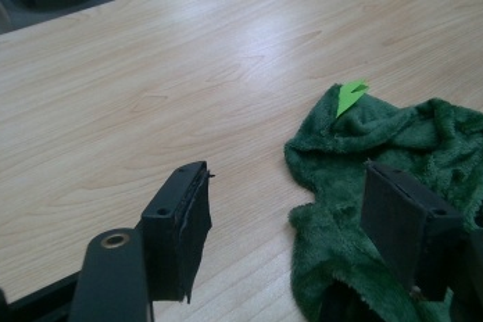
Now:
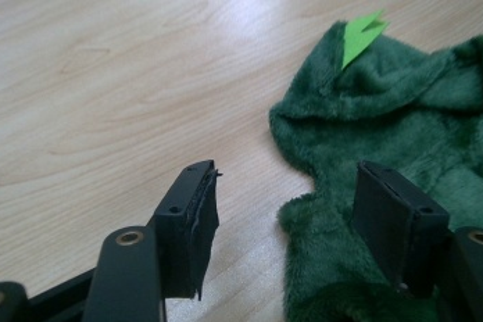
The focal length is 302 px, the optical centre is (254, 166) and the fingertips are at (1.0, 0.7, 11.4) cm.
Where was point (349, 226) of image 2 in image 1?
[339, 224]
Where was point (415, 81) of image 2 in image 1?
[387, 127]
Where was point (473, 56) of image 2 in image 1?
[430, 112]
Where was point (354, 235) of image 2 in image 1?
[341, 230]
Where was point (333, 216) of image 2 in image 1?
[326, 216]
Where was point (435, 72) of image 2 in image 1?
[401, 122]
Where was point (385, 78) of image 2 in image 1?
[366, 125]
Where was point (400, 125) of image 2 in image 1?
[378, 159]
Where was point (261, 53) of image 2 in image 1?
[279, 103]
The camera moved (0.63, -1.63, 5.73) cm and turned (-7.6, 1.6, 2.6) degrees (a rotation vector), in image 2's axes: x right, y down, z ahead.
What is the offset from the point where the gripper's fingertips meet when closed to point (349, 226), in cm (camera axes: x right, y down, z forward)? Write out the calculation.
Match in image 1: (339, 224)
Lens distortion: small
Corrected for the turn = (339, 224) rotated by (7.6, -1.6, -2.6) degrees = (330, 179)
Parallax in y = 179 - 226 = -47 px
Pixels from centre = 179 - 166 = 13 px
Depth = (focal length * move down - pixels from centre * move ahead) / parallax = (302 * (-1.63) - 13 * 5.73) / (-47) = (-492.26 - 74.49) / (-47) = -566.75 / (-47) = 12.1 cm
Right of the camera = (x - centre x) * depth / focal length = (349 - 254) * 12.1 / 302 = 3.8 cm
Down from the camera = (y - centre y) * depth / focal length = (226 - 166) * 12.1 / 302 = 2.4 cm
Offset = (right, down, depth) - fingertips = (3.8, 2.4, 12.1) - (1.0, 0.7, 11.4) = (2.8, 1.7, 0.7) cm
Between the fingers? maybe
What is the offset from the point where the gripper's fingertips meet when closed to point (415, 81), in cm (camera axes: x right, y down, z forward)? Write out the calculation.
Match in image 1: (387, 127)
Lens distortion: small
Corrected for the turn = (387, 127) rotated by (7.6, -1.6, -2.6) degrees = (378, 80)
Parallax in x = 378 - 415 = -37 px
Pixels from centre = 378 - 254 = 124 px
Depth = (focal length * move right - pixels from centre * move ahead) / parallax = (302 * 0.63 - 124 * 5.73) / (-37) = (190.26 - 710.52) / (-37) = -520.26 / (-37) = 14.1 cm
Right of the camera = (x - centre x) * depth / focal length = (415 - 254) * 14.1 / 302 = 7.5 cm
Down from the camera = (y - centre y) * depth / focal length = (81 - 166) * 14.1 / 302 = -4.0 cm
Offset = (right, down, depth) - fingertips = (7.5, -4.0, 14.1) - (1.0, 0.7, 11.4) = (6.5, -4.7, 2.7) cm
Between the fingers? no
